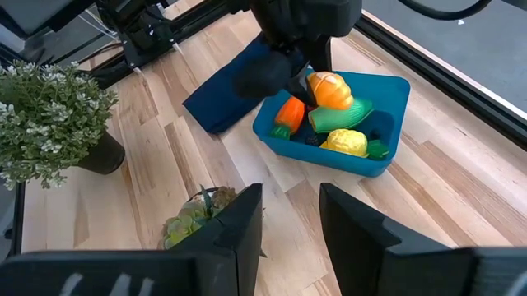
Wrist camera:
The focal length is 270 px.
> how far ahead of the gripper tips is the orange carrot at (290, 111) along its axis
Something like 0.31 meters.
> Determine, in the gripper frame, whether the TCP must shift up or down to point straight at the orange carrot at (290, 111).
The gripper should go down.
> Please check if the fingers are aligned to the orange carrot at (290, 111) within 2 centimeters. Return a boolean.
false
